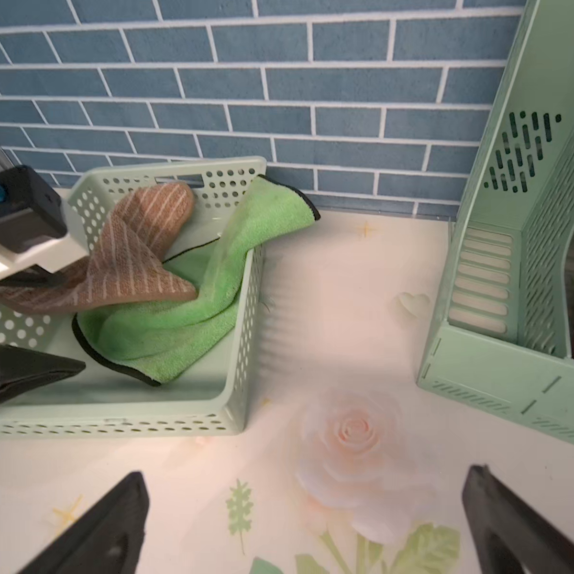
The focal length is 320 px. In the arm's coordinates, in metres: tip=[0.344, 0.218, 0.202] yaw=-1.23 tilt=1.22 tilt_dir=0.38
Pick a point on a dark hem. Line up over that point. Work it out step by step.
Dark hem: pixel (113, 365)
Where the gripper would land: (321, 564)
Offset right in the image ≈ -0.203 m
Offset up in the image ≈ 0.147 m
Image right, in the arm's axes = (cos(yaw), sin(yaw)) = (cos(-1.23), sin(-1.23)) = (0.334, -0.942)
Image up, in the arm's axes = (-sin(yaw), cos(yaw)) = (0.942, 0.334)
Move = offset right × image right + offset up × image up = -0.203 × (0.334, -0.942) + 0.147 × (0.942, 0.334) = (0.071, 0.240) m
New position = tip + move = (0.344, 0.218) + (0.071, 0.240) = (0.415, 0.458) m
Distance to move = √(0.071² + 0.240²) = 0.250 m
Already lined up (within 0.02 m)? 0.250 ≥ 0.02, so no
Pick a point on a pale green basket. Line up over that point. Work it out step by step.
Pale green basket: pixel (111, 423)
Where the gripper would land: (321, 564)
Offset right in the image ≈ -0.163 m
Offset up in the image ≈ 0.079 m
Image right, in the arm's axes = (cos(yaw), sin(yaw)) = (cos(-1.23), sin(-1.23)) = (0.334, -0.942)
Image up, in the arm's axes = (-sin(yaw), cos(yaw)) = (0.942, 0.334)
Move = offset right × image right + offset up × image up = -0.163 × (0.334, -0.942) + 0.079 × (0.942, 0.334) = (0.020, 0.180) m
New position = tip + move = (0.344, 0.218) + (0.020, 0.180) = (0.364, 0.398) m
Distance to move = √(0.020² + 0.180²) = 0.181 m
Already lined up (within 0.02 m)? 0.181 ≥ 0.02, so no
